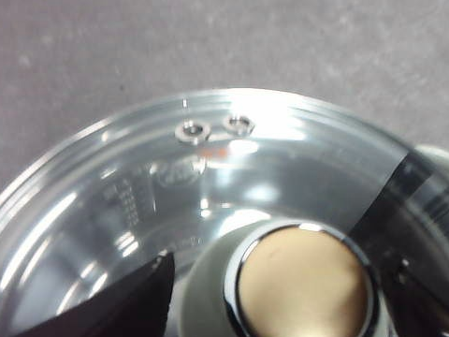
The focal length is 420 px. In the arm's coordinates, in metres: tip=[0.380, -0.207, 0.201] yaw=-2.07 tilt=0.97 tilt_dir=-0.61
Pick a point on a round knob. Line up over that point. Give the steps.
Round knob: pixel (300, 304)
Where the gripper would land: (278, 264)
Error right in the picture ≈ 0.005 m
Error up in the picture ≈ -0.015 m
Picture right, in the arm's axes = (cos(yaw), sin(yaw)) = (cos(-2.07), sin(-2.07)) = (-0.479, -0.878)
Picture up, in the arm's axes = (-sin(yaw), cos(yaw)) = (0.878, -0.479)
Move = error right · picture right + error up · picture up = 0.005 · (-0.479, -0.878) + (-0.015) · (0.878, -0.479) = (-0.016, 0.003) m
Goal = tip + move = (0.380, -0.207) + (-0.016, 0.003) = (0.364, -0.204) m
Length of the move = √((-0.016)² + 0.003²) = 0.016 m
Lined up before the move (within 0.02 m)? 0.016 < 0.02, so yes
